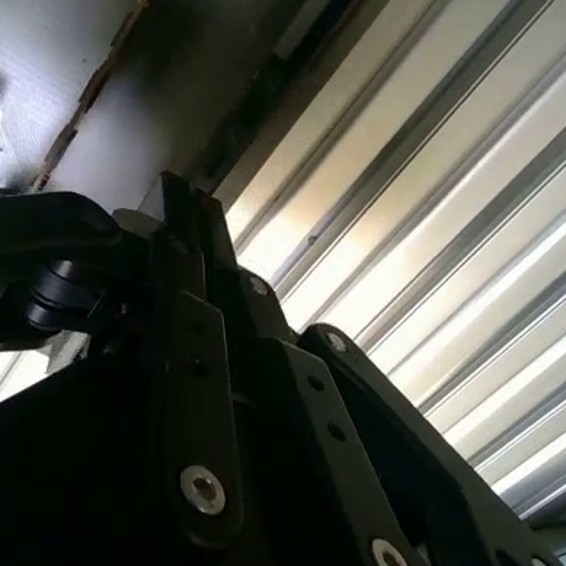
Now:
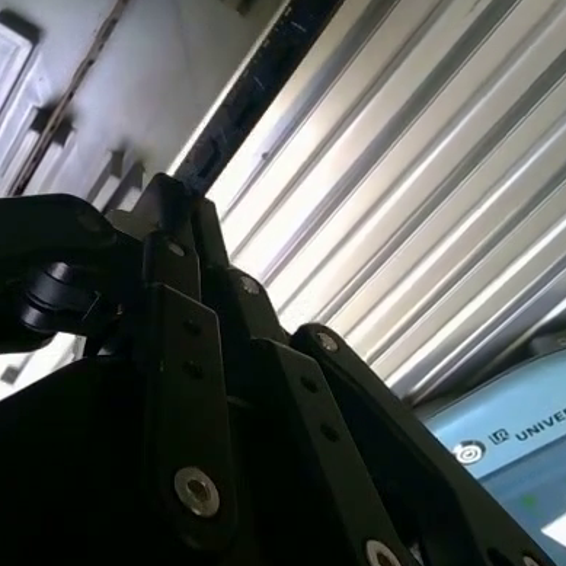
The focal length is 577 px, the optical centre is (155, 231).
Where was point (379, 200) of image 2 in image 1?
[468, 302]
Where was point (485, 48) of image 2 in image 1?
out of view
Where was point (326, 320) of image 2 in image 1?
hidden
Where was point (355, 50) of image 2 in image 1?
[455, 108]
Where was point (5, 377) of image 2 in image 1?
out of view
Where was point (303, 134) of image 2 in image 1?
[372, 220]
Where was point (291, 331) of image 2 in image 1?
hidden
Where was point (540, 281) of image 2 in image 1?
out of view
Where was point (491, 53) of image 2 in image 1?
out of view
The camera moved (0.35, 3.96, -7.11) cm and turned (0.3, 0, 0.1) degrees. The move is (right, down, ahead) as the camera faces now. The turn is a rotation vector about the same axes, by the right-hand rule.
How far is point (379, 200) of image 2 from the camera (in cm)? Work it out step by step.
In image 1: (468, 302)
Lens distortion: small
Corrected for the turn = (468, 302) rotated by (-0.3, 0, -0.1) degrees = (468, 305)
Disparity in y = 305 - 200 = 105 px
Pixels from centre = 305 - 231 = 74 px
Depth = (focal length * move down - pixels from centre * move ahead) / disparity = (577 * 3.96 - 74 * (-7.11)) / 105 = (2284.92 - (-526.14)) / 105 = 2811.06 / 105 = 26.8 cm
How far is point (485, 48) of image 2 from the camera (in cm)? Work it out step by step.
In image 1: out of view, so can't triangulate
Depth by eye: about 23.3 cm
